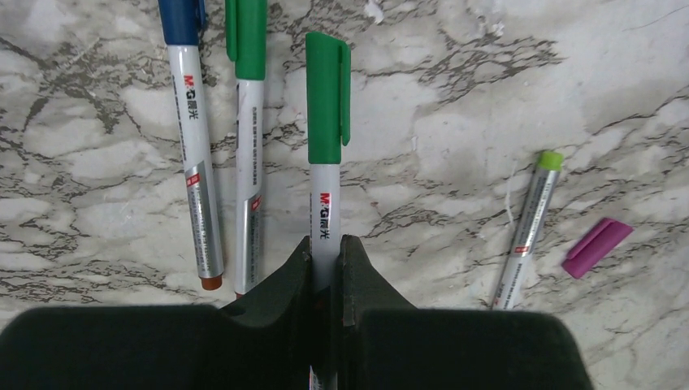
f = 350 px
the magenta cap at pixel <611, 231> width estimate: 1.5 cm
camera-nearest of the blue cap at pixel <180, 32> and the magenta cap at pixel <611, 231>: the blue cap
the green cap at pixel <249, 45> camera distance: 12.2 cm
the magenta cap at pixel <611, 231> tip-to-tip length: 4.0 cm
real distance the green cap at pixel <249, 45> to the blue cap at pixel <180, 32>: 2.2 cm
